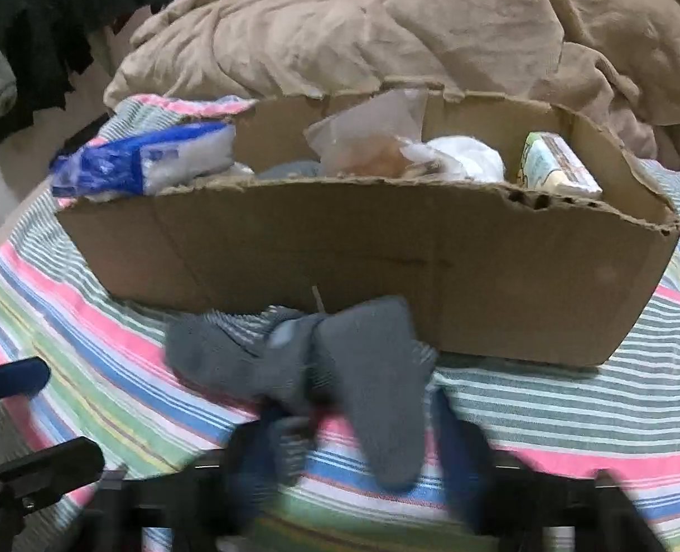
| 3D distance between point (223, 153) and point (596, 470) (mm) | 192 |
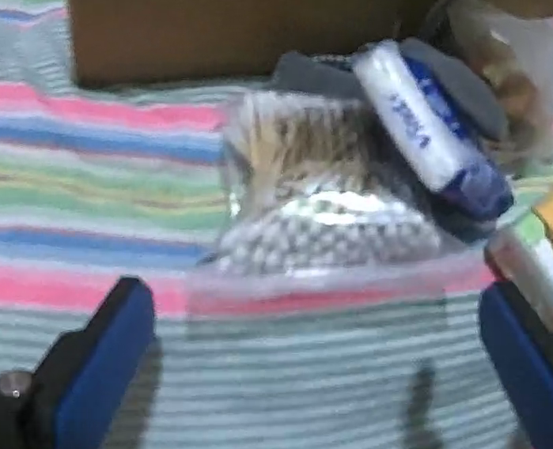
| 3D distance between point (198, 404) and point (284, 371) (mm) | 29 |
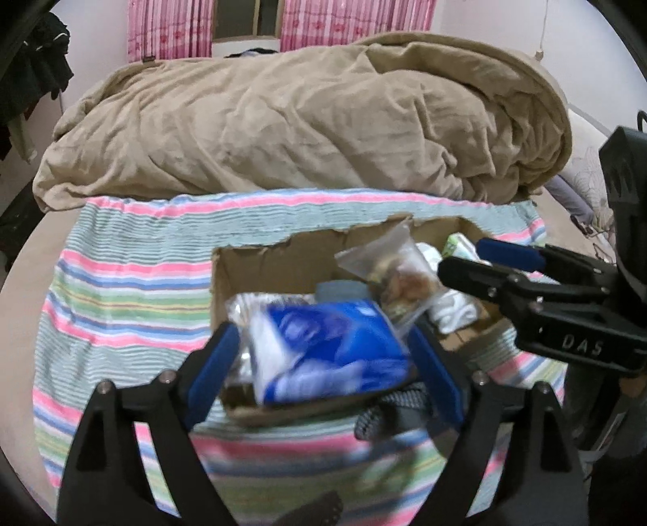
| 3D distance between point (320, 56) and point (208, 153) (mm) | 346 |
